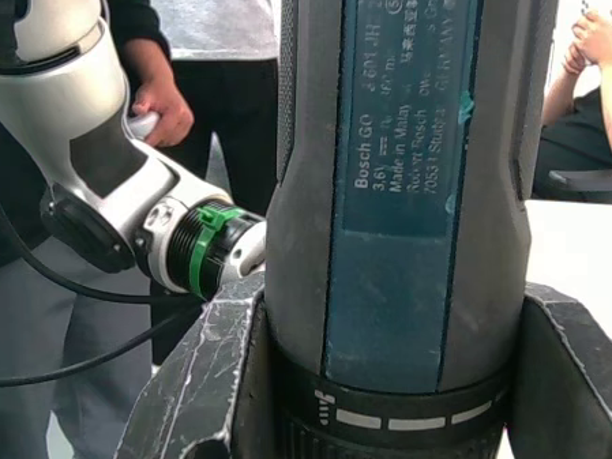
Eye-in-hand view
The camera sees pixel (299, 350) at a depth of 7.3 cm.
The camera sees pixel (171, 188) at a depth of 31.1 cm.
The camera sees pixel (378, 395) at a depth of 7.0 cm.
The camera sees pixel (379, 147) at a depth of 6.2 cm.
